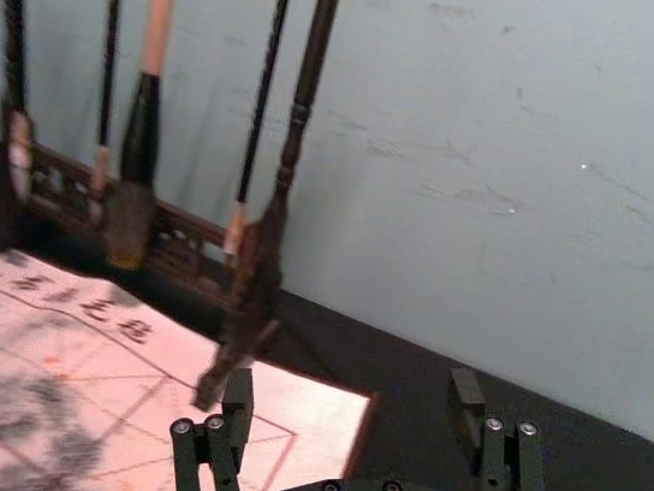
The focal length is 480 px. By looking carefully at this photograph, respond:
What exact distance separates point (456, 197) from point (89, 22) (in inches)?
15.51

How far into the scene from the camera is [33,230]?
1.434 feet

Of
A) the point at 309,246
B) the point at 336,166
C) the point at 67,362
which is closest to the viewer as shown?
the point at 67,362

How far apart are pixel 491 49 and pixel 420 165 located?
0.103 metres

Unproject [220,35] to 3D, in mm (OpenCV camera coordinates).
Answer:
(-95, -189, 419)

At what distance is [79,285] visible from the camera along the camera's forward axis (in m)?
0.397

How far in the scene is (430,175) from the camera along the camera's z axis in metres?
0.398

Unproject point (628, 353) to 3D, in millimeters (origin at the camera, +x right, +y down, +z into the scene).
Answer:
(253, 90, 395)

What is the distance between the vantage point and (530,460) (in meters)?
0.128

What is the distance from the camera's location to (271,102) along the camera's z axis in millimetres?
425

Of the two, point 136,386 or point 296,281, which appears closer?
point 136,386

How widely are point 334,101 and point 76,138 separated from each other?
0.302 m

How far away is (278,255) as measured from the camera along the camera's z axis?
1.072ft

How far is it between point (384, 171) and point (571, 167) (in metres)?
0.148

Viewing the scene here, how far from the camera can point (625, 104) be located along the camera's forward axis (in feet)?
1.105

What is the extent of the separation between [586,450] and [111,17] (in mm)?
469

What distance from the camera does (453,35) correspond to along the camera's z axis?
0.357m

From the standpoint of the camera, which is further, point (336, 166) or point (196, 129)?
point (196, 129)

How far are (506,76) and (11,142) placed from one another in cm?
38.7

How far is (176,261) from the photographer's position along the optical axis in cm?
35.7

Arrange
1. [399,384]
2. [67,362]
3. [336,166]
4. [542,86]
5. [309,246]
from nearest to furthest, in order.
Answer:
1. [67,362]
2. [542,86]
3. [399,384]
4. [336,166]
5. [309,246]

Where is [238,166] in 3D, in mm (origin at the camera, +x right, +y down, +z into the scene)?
(-85, -76, 456)

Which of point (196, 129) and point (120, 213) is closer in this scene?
point (120, 213)
